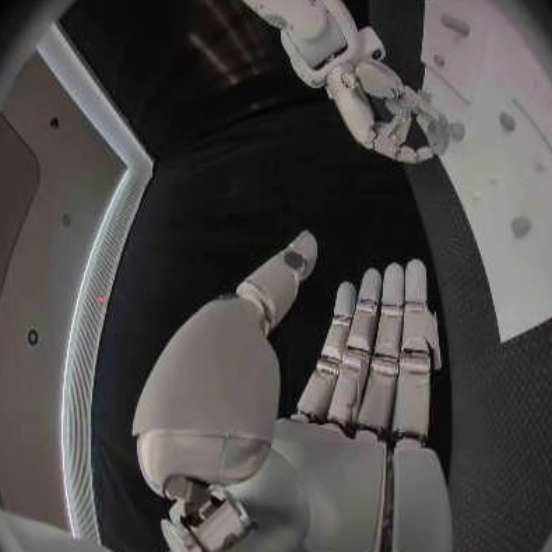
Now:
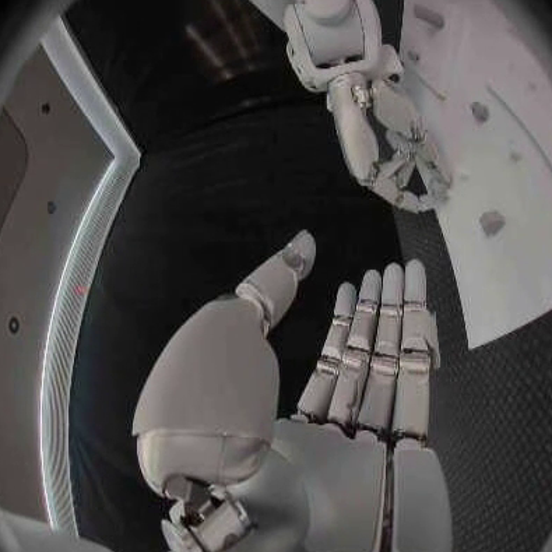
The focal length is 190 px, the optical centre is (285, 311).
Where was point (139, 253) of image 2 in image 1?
[156, 261]
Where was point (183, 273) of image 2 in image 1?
[204, 278]
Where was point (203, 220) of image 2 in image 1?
[221, 224]
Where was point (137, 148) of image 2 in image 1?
[149, 157]
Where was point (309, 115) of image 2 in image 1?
[320, 114]
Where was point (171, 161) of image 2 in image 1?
[183, 168]
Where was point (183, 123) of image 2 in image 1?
[194, 130]
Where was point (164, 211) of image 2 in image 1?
[180, 218]
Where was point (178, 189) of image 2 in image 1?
[193, 195]
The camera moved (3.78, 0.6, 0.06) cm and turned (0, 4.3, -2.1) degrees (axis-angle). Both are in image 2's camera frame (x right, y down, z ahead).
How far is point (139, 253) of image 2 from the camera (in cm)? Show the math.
In image 1: (156, 261)
Lens distortion: too large to triangulate
Depth ≈ 91.5 cm
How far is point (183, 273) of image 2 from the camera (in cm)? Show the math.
In image 1: (204, 278)
Lens distortion: too large to triangulate
Depth ≈ 80.2 cm
